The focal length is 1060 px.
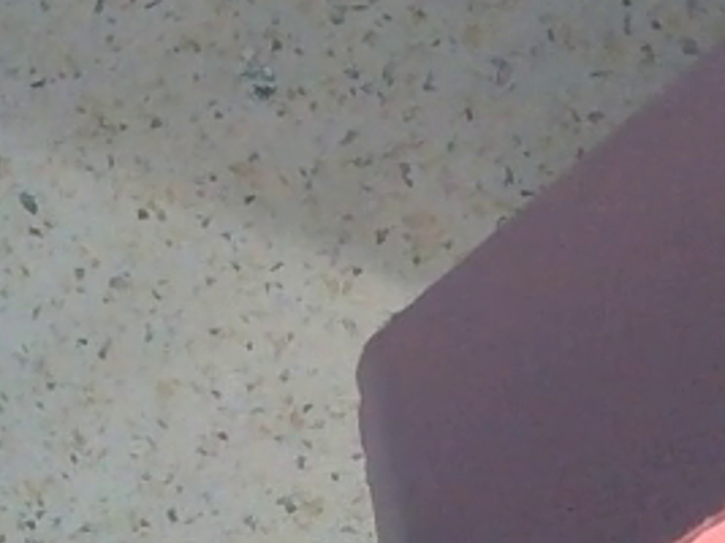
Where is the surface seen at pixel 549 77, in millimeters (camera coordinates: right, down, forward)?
(35, -36, 197)

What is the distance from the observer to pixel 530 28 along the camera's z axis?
19.7cm

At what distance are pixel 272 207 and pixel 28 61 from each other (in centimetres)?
6.6

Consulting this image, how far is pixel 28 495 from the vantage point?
0.839 feet

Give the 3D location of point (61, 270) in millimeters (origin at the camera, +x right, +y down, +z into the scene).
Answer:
(-68, 0, 242)

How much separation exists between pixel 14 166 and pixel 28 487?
7.7 cm

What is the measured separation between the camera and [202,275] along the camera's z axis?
230 millimetres

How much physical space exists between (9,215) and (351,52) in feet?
0.299

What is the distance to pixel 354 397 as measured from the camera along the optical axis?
222 mm

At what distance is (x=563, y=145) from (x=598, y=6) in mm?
26

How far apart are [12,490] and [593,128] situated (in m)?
0.162

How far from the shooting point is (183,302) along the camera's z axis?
232 mm

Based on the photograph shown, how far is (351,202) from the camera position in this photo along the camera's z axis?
215 mm

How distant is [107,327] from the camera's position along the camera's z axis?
0.240m

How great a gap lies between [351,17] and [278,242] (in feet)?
0.158

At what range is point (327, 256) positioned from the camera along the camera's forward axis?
8.60 inches

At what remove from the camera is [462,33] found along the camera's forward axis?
0.662 ft

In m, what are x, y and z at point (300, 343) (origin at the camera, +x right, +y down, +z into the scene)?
(-0.013, 0.015, 0.224)
